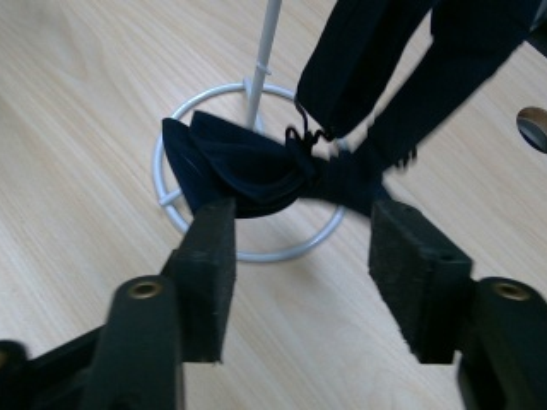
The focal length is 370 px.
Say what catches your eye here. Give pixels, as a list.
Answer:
- wire rack (252, 248)

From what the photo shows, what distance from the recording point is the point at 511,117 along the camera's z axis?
12.59 inches

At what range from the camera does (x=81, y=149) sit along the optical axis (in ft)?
0.793

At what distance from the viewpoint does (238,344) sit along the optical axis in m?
0.212

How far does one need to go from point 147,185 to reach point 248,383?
13.5 centimetres

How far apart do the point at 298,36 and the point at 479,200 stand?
0.197 m

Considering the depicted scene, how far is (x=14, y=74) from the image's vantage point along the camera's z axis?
255 millimetres

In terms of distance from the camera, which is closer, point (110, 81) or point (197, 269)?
point (197, 269)

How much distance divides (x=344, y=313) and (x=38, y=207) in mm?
197

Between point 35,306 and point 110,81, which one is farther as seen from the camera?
point 110,81

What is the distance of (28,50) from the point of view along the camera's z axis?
26.4cm

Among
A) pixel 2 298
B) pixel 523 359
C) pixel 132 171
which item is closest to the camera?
pixel 523 359

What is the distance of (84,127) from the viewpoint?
0.248m

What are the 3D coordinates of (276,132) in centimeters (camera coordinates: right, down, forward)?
(0.2, -5.4, 27.4)

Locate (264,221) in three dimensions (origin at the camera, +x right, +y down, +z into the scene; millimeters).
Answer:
(-6, 11, 245)

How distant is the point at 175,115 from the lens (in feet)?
0.856

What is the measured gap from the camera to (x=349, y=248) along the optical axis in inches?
9.73

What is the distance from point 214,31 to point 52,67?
0.124 metres
